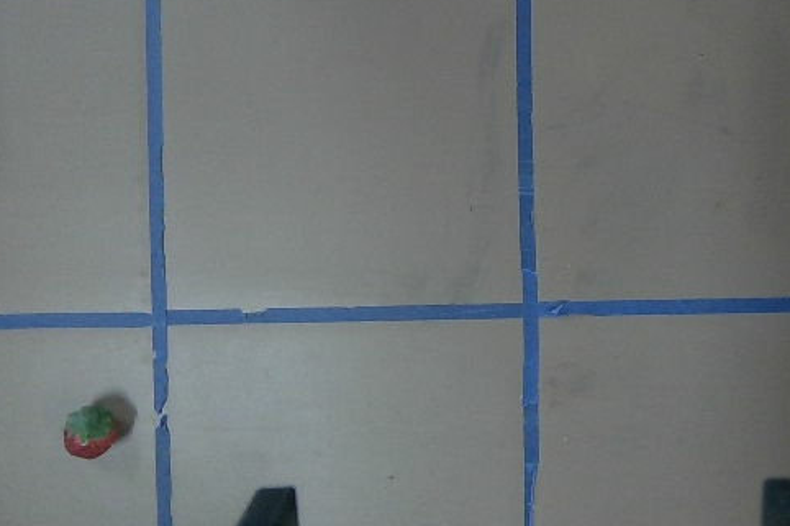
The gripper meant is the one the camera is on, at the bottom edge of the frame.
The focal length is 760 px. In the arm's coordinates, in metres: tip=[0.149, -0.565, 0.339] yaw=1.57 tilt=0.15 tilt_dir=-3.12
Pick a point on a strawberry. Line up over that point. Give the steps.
Strawberry: pixel (92, 430)
Where the gripper would land: (495, 336)
Error right in the image: about -0.251 m
Error up in the image: about -0.051 m
Image right, in the arm's axes = (cos(yaw), sin(yaw)) = (cos(1.57), sin(1.57)) = (0.001, 1.000)
Image up, in the arm's axes = (-sin(yaw), cos(yaw)) = (-1.000, 0.001)
Move = error right * image right + error up * image up = -0.251 * (0.001, 1.000) + (-0.051) * (-1.000, 0.001) = (0.051, -0.251) m
Target = tip + move = (0.149, -0.565) + (0.051, -0.251) = (0.200, -0.816) m
Distance to move = sqrt(0.051^2 + (-0.251)^2) = 0.256 m
Lined up before moving (within 0.02 m)? 0.256 >= 0.02, so no
